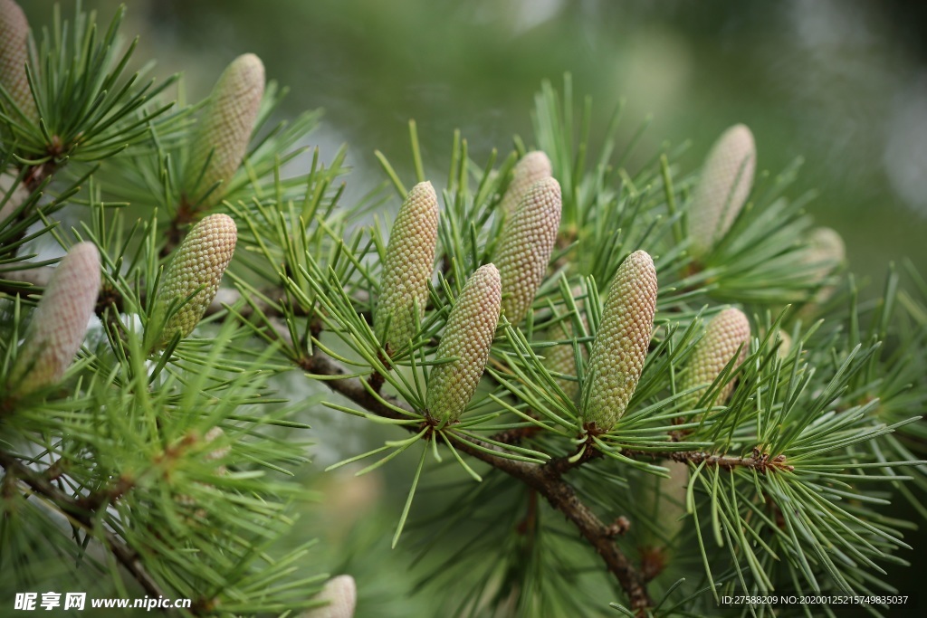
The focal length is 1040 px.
(1) Estimate the distance from the camera to the pine branch at [512, 468].
A: 0.69 m
B: 0.25 m
C: 0.41 m
D: 1.14 m
Solution: B
(2) Could you estimate how far the brown branch at [721, 460] is from the camera?
A: 0.53 m
B: 0.24 m
Solution: B
(3) which one closer to camera, point [209, 143] or the green pine cone at [620, 342]?
A: the green pine cone at [620, 342]
B: point [209, 143]
Solution: A
